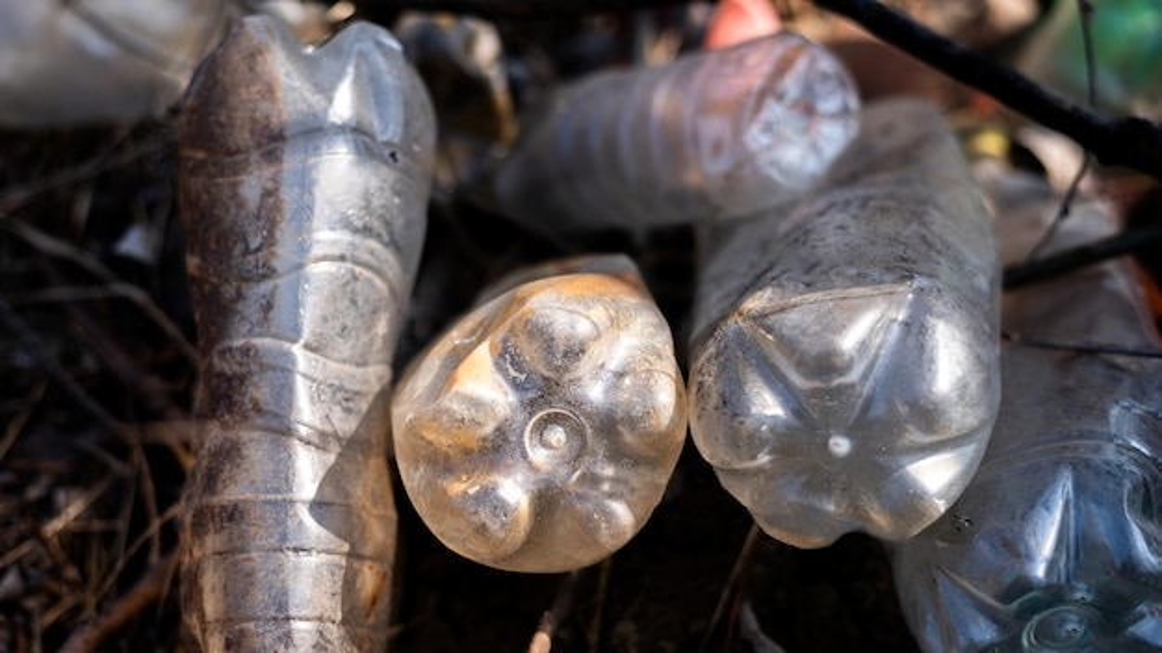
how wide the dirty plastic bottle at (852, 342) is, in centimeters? Roughly 7.8 centimeters
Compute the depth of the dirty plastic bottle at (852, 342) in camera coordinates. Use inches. Roughly 16.4 inches
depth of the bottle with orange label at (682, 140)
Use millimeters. Roughly 517 millimeters
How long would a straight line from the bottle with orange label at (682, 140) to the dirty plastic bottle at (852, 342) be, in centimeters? Roughly 12.4 centimeters
